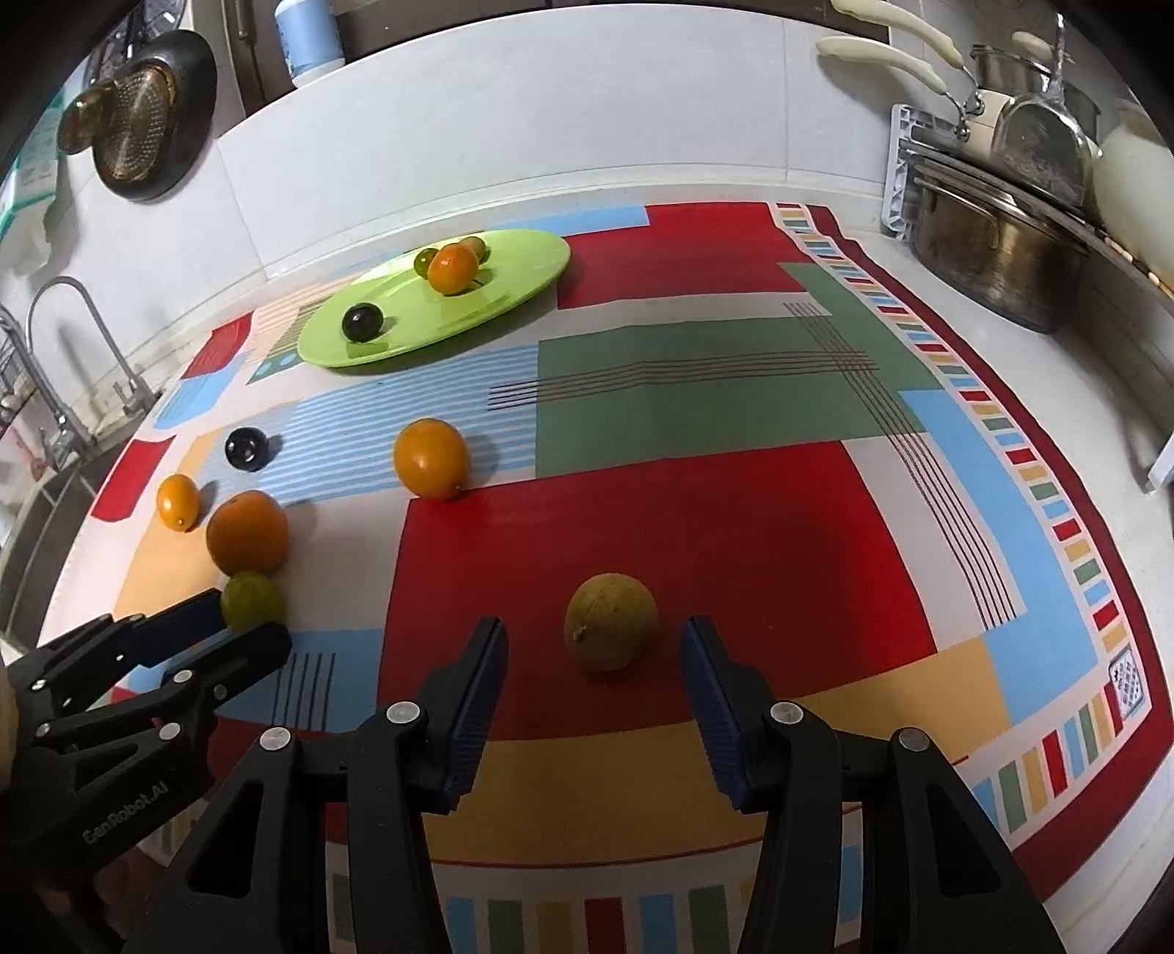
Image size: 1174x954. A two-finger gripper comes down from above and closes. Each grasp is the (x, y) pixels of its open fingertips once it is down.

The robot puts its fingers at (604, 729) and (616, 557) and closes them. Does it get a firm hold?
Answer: Yes

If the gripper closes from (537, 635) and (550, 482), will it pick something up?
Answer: No

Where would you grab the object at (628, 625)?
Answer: [[533, 651], [693, 621]]

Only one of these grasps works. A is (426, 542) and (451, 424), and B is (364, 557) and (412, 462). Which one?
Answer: A

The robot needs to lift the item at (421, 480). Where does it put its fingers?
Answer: [[386, 506], [495, 445]]

